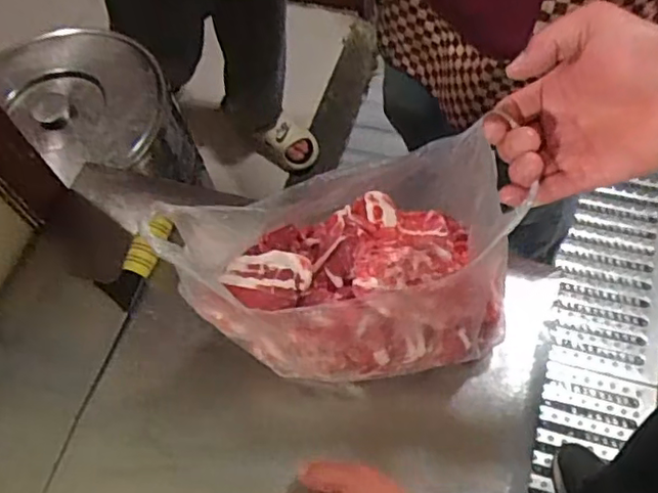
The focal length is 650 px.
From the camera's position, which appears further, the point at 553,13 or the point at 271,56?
the point at 271,56

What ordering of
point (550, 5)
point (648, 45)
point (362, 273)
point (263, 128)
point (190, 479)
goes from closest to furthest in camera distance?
point (648, 45)
point (362, 273)
point (190, 479)
point (550, 5)
point (263, 128)

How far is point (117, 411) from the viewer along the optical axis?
656 millimetres

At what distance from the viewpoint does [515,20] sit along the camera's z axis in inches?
29.90

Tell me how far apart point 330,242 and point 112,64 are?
0.723m

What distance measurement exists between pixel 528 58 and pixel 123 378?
496 mm

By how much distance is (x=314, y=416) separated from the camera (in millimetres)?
650

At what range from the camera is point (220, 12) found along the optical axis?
50.98 inches

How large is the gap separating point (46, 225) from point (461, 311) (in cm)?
49.1

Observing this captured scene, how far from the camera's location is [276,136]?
158.1cm

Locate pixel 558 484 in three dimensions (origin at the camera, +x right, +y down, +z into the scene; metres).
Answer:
(0.457, 0.475, 1.264)

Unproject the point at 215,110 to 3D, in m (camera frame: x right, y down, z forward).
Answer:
(-0.271, -0.324, 1.565)

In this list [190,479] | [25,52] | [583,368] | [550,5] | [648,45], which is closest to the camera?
[648,45]

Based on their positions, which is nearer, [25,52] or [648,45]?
[648,45]

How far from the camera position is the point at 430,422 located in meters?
0.623

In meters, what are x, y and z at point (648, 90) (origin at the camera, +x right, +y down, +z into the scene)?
(0.197, -0.096, 0.388)

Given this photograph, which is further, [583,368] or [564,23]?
[583,368]

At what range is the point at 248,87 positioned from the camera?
5.018ft

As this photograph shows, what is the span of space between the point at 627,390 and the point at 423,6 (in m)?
0.916

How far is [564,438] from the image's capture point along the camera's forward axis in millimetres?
1305

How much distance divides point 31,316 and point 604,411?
3.631 feet

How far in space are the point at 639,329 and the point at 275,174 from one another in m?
0.947

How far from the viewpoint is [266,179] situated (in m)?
1.678
